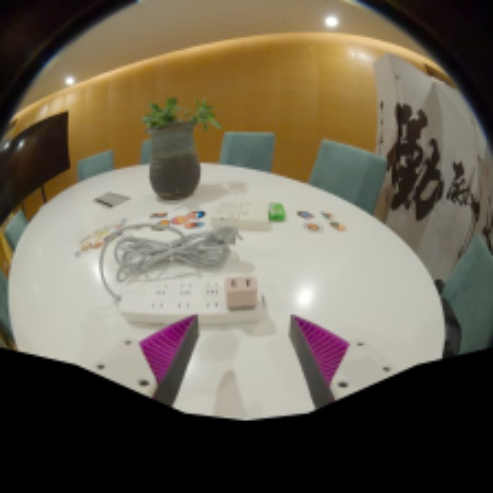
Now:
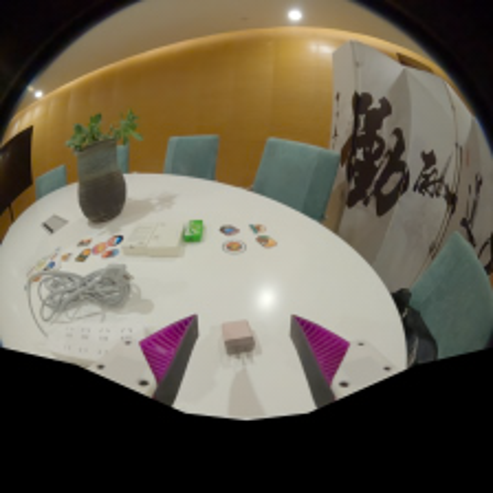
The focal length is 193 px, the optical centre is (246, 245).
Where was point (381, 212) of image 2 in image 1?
[420, 216]
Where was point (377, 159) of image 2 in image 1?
[417, 167]
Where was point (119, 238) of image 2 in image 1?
[201, 213]
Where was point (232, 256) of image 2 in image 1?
[313, 235]
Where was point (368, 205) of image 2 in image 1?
[409, 209]
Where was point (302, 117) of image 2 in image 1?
[348, 122]
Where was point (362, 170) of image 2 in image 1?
[404, 176]
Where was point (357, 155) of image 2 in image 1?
[401, 161]
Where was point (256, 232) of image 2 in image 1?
[328, 218]
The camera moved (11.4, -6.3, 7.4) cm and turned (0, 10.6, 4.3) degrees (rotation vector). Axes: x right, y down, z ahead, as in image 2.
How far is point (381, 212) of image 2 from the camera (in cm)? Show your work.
Same point in image 1: (420, 216)
Lens distortion: too large to triangulate
Depth by eye ≈ 104.3 cm
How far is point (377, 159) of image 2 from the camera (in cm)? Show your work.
Same point in image 1: (417, 167)
Lens distortion: too large to triangulate
Depth by eye ≈ 84.6 cm
